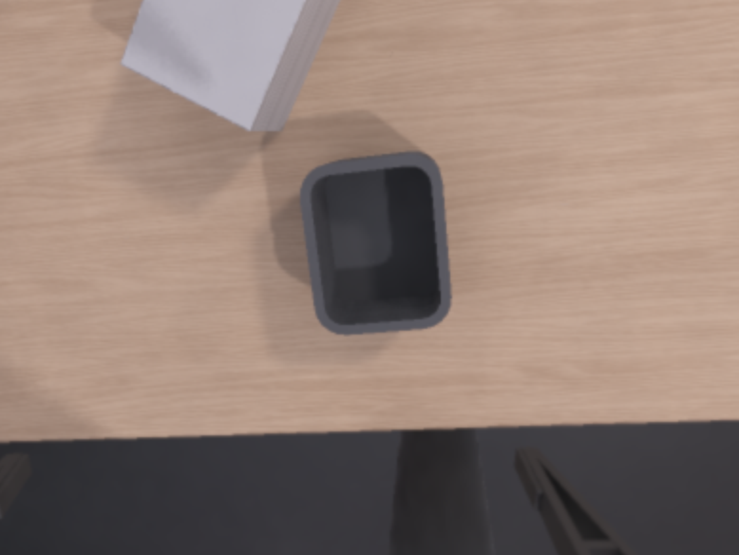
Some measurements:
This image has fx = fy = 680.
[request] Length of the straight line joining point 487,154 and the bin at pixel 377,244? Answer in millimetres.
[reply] 81 mm
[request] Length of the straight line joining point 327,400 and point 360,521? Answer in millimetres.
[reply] 1052 mm
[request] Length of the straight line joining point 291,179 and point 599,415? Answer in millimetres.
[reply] 238 mm
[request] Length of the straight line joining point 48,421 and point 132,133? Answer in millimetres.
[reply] 208 mm
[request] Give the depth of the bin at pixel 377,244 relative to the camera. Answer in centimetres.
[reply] 41.2 cm
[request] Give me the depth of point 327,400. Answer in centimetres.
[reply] 43.9 cm
